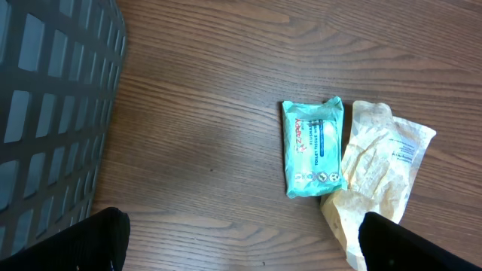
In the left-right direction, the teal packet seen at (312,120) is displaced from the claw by 88 mm right.
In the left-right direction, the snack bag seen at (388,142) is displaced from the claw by 181 mm right.
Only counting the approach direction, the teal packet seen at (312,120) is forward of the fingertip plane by 215 mm.
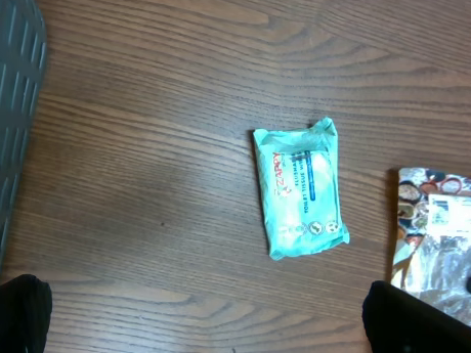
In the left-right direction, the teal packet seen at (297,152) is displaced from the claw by 87 mm right.
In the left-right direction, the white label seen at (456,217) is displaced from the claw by 259 mm right.
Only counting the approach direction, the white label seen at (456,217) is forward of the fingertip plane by 217 mm.
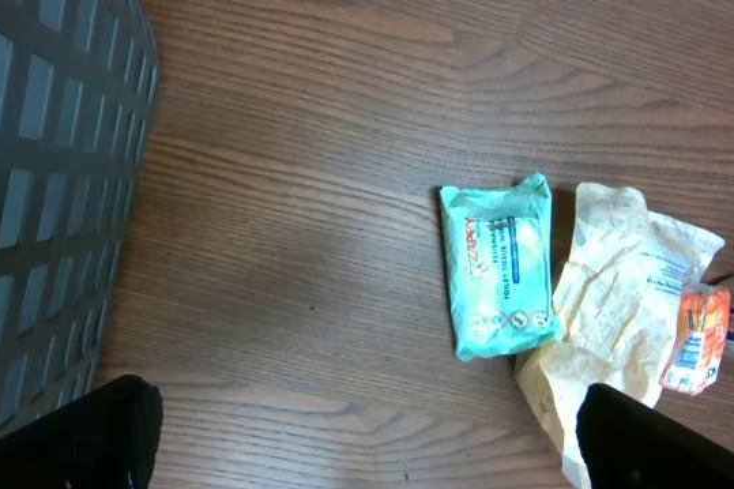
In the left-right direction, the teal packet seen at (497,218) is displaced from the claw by 91 mm right.
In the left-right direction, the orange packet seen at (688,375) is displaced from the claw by 230 mm right.
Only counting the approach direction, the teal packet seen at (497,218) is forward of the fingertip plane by 213 mm.
